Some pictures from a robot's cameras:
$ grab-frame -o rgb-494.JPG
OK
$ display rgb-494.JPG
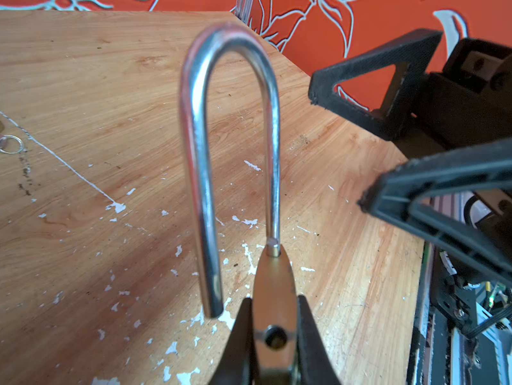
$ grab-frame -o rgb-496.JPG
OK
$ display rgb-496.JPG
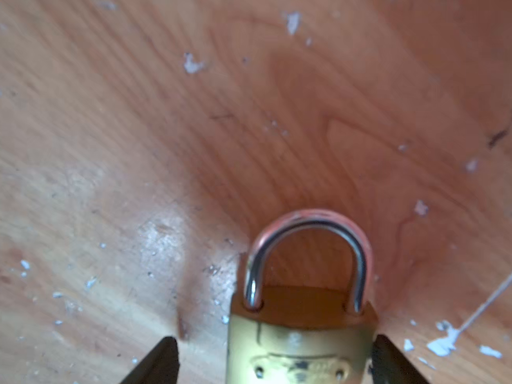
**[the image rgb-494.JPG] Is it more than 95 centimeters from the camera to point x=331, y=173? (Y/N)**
N

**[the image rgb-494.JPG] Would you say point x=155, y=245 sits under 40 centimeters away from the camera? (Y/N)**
Y

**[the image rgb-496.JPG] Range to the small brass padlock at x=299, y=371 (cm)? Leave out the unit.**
8.1

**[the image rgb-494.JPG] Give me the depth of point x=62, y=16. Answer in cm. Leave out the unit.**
37.3

